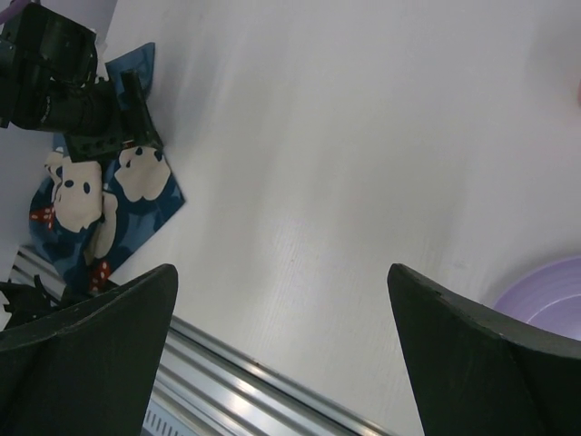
Operator: Question for the scene: gripper goes 30mm ahead in its facing direction — is the round lilac plastic plate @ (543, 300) still beyond it? Format: JSON
Robot: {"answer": true}
Operator: Tell me the sideways distance I'd have to cover to line up with the round lilac plastic plate. Answer in millimetres. A rough figure will do. Format: JSON Count right as positive.
Robot: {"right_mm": 216}
